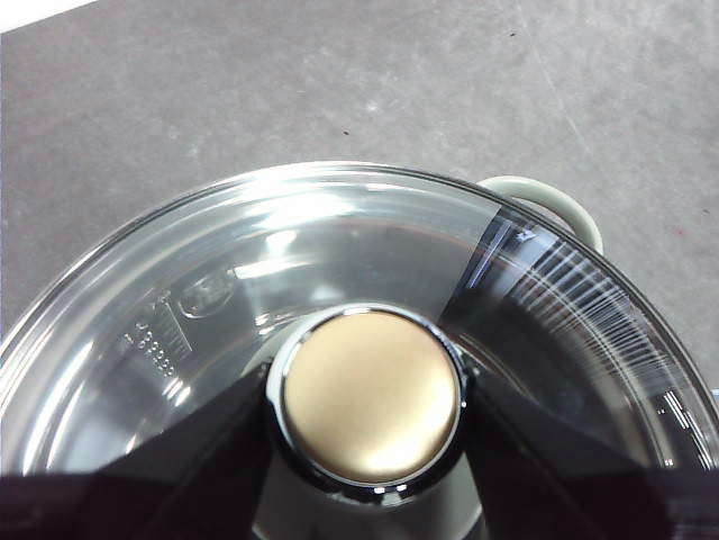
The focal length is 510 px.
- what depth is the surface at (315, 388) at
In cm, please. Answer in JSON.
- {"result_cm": 10.4}
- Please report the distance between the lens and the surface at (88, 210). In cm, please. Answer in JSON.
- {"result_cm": 36.5}
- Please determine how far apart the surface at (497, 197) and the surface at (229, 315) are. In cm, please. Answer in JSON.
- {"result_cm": 12.4}
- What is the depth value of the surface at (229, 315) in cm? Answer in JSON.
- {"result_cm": 21.4}
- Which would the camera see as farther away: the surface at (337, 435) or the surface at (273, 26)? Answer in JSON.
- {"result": "surface at (273, 26)"}
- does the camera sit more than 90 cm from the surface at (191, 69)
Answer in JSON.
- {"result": false}
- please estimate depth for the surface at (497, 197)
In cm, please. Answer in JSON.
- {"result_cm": 21.8}
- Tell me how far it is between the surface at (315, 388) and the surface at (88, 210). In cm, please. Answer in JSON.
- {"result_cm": 32.8}
